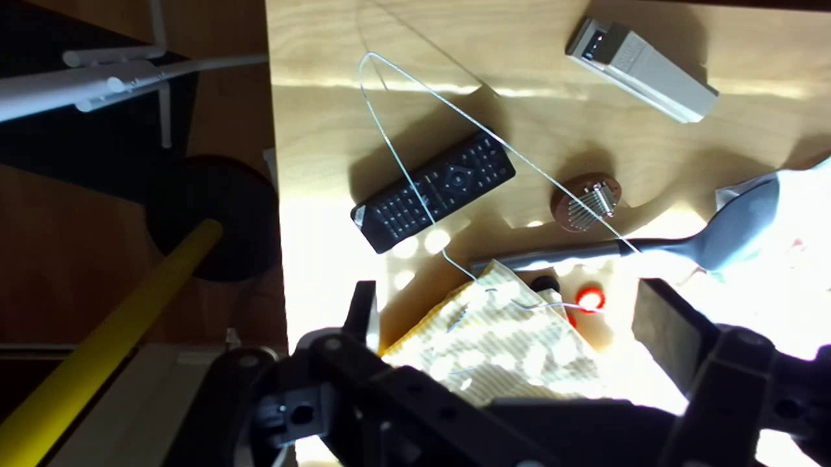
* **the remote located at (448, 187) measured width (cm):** 5.5
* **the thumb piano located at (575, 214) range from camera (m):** 0.474
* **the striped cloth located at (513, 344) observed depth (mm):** 520
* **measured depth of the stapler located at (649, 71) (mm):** 390
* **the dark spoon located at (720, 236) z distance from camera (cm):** 46.5
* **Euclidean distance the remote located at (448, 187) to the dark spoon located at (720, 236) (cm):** 26.9
